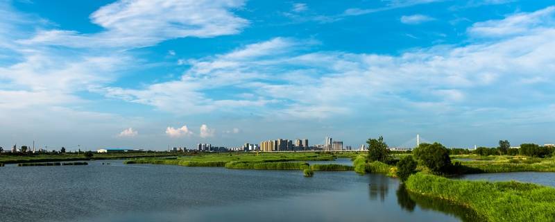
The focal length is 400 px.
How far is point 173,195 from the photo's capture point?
4019 cm

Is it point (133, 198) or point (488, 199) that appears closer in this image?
point (488, 199)

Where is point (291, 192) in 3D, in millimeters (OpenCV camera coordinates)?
(1513, 8675, 42469)

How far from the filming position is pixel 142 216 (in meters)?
28.3

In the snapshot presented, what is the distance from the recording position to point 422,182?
138ft

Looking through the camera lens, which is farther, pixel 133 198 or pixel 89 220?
pixel 133 198

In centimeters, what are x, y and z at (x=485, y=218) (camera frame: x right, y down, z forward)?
(1459, 755, 2794)

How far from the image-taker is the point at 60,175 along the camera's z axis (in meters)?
66.9

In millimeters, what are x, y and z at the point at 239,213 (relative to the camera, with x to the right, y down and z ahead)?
(-2847, 7705, 30047)

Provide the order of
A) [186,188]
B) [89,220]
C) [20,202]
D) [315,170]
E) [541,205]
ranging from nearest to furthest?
1. [541,205]
2. [89,220]
3. [20,202]
4. [186,188]
5. [315,170]

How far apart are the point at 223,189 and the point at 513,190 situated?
28.2 m

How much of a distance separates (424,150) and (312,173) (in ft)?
58.0

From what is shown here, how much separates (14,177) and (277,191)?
141 feet

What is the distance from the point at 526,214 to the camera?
22.8 m

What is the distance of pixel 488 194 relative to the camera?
3022cm

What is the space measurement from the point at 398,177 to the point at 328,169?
20752 mm

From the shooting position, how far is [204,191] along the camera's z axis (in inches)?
1698

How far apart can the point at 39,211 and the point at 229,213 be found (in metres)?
14.6

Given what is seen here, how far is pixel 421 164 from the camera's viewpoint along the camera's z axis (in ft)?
209

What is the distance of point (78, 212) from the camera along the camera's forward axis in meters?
30.0

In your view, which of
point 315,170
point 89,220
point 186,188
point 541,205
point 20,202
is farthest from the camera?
point 315,170

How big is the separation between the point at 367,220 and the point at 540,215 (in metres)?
10.3

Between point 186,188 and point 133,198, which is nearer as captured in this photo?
point 133,198
